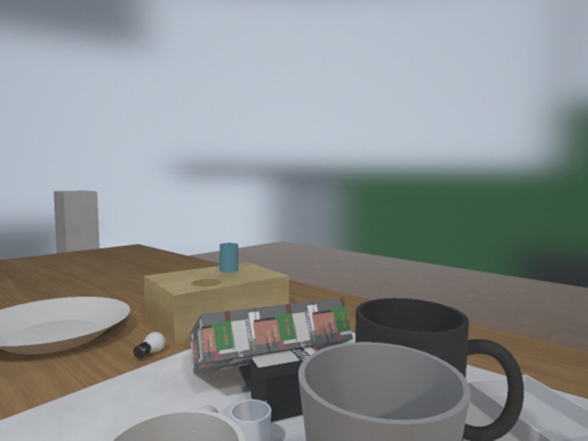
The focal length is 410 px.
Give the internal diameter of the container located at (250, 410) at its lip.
Around 0.03 m
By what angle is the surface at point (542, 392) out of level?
Around 89°
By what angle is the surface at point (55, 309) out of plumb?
Around 57°
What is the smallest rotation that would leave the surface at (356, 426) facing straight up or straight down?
Around 83°
